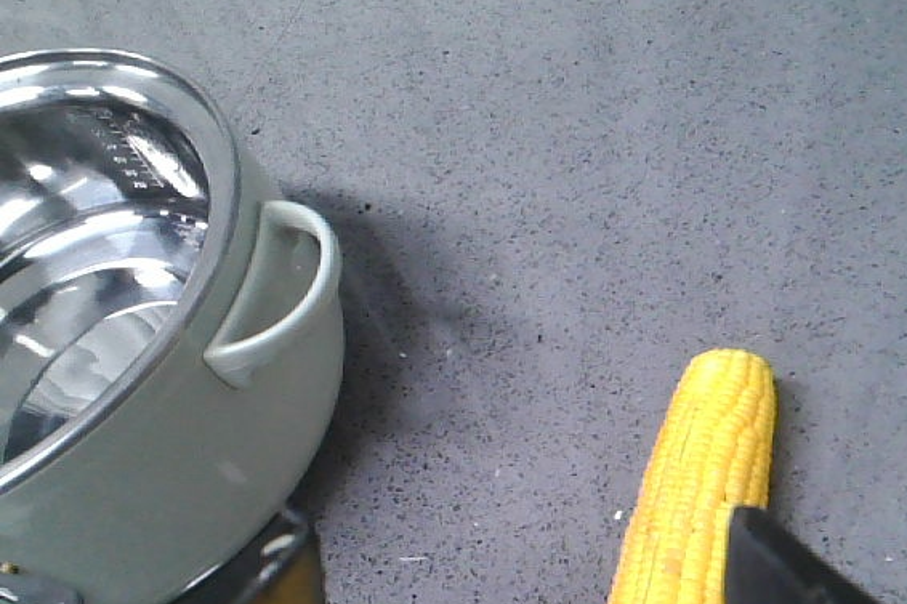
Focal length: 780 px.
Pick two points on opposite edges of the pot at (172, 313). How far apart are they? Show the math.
Physical span: about 22.6 cm
Edges: (171, 71), (171, 598)
Apparent span = 598 - 71 = 527 px
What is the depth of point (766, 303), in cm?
39.5
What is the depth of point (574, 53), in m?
0.522
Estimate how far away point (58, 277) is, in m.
0.419
